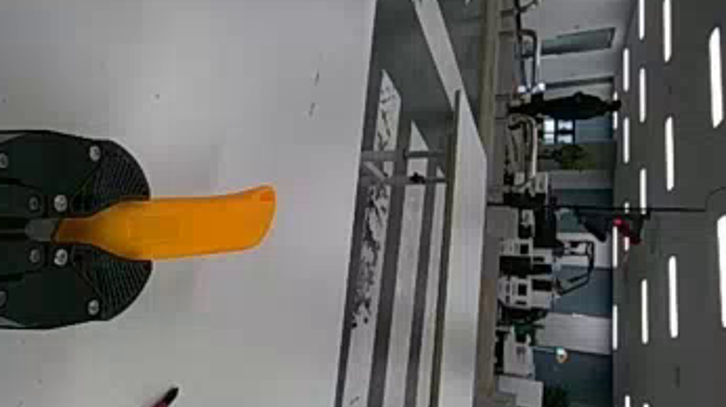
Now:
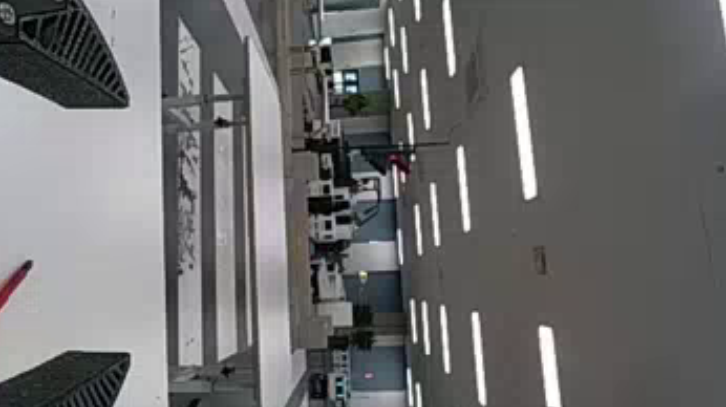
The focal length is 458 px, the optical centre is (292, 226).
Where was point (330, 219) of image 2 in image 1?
[525, 282]
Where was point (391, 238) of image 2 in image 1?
[603, 314]
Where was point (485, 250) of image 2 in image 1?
out of view
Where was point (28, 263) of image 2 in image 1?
[172, 392]
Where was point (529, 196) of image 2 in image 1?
out of view
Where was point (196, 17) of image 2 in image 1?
[399, 67]
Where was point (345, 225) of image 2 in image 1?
[543, 292]
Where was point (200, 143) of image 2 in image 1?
[390, 196]
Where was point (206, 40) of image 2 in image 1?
[409, 93]
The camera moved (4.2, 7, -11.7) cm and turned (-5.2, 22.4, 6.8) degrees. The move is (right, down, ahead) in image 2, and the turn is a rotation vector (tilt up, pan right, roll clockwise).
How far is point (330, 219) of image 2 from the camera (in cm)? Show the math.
Same point in image 1: (525, 282)
Lens distortion: small
With the camera's turn undone = (525, 282) rotated by (5.2, -22.4, -6.8) degrees = (330, 221)
Parallax in y = 221 - 219 = 2 px, too small to triangulate
Depth ≈ 971.1 cm
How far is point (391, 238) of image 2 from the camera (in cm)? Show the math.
Same point in image 1: (603, 314)
Lens distortion: small
With the camera's turn undone = (603, 314) rotated by (5.2, -22.4, -6.8) degrees = (390, 239)
Parallax in x = 390 - 391 = -1 px, too small to triangulate
Depth ≈ 1200.3 cm
